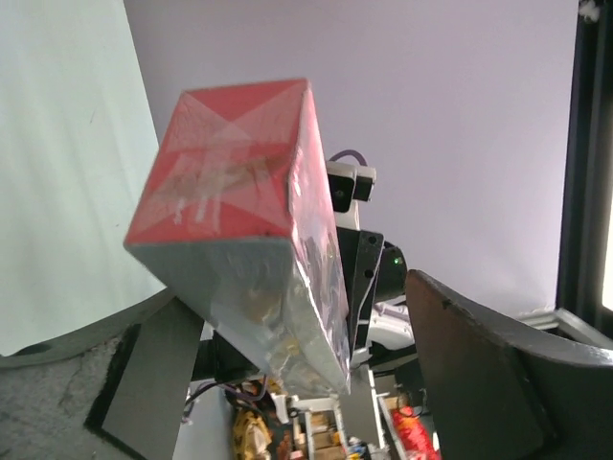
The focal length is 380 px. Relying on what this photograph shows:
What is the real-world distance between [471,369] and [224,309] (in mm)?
65

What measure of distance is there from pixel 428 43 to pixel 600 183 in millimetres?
814

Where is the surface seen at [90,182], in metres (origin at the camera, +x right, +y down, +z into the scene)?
(-0.264, -0.061, 0.447)

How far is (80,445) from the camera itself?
7.1 centimetres

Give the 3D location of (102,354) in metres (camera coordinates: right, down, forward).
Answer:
(-0.042, 0.025, 0.075)

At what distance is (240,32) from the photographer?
0.76 m

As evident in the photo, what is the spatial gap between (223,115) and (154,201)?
0.03 m

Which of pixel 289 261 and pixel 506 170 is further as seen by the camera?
pixel 506 170

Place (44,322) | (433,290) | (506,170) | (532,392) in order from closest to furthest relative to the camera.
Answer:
1. (532,392)
2. (433,290)
3. (44,322)
4. (506,170)

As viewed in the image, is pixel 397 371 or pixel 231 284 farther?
pixel 397 371

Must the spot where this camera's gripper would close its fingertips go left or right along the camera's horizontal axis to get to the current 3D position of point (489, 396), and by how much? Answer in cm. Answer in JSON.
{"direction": "right", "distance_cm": 4.1}

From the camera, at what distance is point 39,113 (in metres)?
0.37

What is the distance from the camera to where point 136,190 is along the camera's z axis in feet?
1.92

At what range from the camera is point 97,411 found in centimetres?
7.3

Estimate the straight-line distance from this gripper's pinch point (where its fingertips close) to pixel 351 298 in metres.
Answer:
0.16

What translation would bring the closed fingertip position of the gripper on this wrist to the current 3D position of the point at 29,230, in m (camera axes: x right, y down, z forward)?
(-0.247, -0.020, 0.179)

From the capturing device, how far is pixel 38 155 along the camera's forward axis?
358mm

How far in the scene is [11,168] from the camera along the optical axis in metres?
0.32

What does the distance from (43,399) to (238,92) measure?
78mm

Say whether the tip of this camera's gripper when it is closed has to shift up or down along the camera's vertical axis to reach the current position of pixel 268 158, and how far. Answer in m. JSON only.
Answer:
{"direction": "up", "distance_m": 0.034}

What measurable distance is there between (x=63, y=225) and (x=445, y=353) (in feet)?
1.32

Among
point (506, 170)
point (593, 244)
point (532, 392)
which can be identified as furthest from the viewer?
point (593, 244)

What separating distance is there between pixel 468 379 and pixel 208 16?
84.0 centimetres

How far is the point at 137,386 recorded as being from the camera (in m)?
0.09

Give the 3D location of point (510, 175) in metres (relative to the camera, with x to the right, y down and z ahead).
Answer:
(0.487, -0.138, 0.898)

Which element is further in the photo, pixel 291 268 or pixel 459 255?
pixel 459 255

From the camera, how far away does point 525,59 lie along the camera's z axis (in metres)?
0.82
